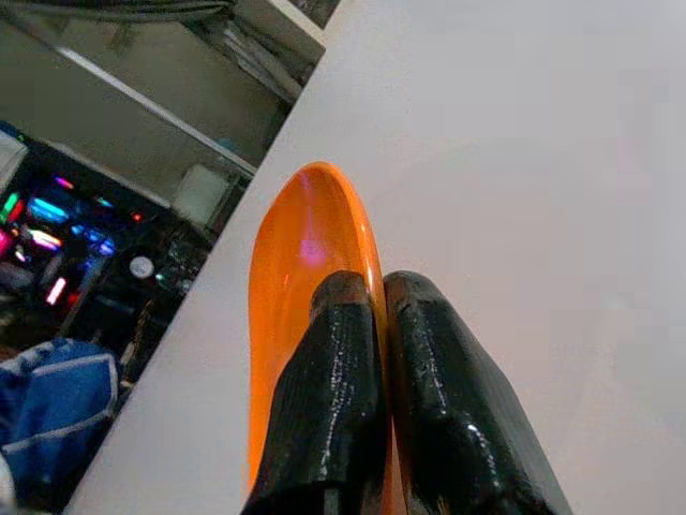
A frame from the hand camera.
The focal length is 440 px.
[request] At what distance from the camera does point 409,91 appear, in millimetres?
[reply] Around 342 millimetres.
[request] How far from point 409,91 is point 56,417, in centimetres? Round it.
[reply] Around 81 centimetres, point to point.
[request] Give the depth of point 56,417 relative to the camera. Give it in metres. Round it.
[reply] It's roughly 0.75 metres from the lens.
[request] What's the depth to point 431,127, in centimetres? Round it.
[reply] That's 29 centimetres.
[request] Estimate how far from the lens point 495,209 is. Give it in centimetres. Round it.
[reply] Roughly 20 centimetres.
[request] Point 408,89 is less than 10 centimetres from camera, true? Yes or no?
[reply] No
